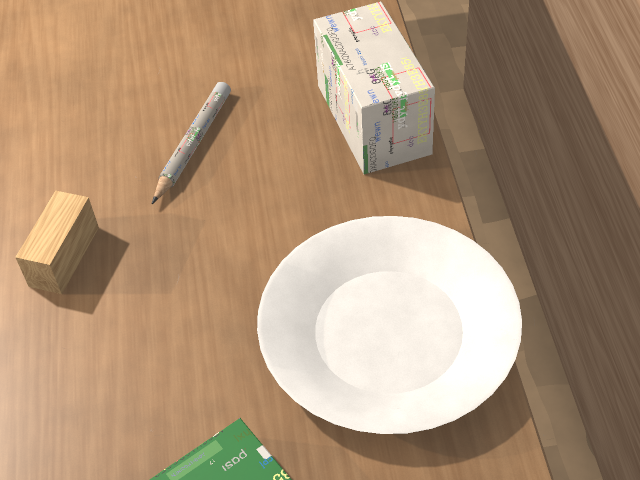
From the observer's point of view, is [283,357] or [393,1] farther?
[393,1]

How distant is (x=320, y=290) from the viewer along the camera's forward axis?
796 mm

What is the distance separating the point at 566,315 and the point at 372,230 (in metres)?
0.870

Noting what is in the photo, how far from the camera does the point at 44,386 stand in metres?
0.764

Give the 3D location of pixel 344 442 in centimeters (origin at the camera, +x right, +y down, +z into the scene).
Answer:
(1.7, 13.8, 72.3)

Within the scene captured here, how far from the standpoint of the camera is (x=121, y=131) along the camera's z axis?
0.925m

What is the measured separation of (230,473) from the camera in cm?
68.4

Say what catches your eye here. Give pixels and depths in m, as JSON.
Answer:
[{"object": "marker", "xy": [191, 139], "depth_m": 0.895}, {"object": "box", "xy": [374, 87], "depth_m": 0.831}]

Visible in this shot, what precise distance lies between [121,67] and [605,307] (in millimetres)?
757

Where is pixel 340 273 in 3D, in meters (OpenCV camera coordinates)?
(0.016, 0.025, 0.805)

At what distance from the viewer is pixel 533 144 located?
5.399 ft

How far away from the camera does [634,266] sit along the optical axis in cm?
128.2

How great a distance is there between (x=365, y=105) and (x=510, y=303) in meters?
0.189

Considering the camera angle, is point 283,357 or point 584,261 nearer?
point 283,357

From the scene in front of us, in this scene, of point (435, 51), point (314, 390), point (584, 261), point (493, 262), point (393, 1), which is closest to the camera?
point (314, 390)

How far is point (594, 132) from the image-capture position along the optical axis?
135.1cm

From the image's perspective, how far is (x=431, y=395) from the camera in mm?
732

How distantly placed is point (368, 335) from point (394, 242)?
0.082 meters
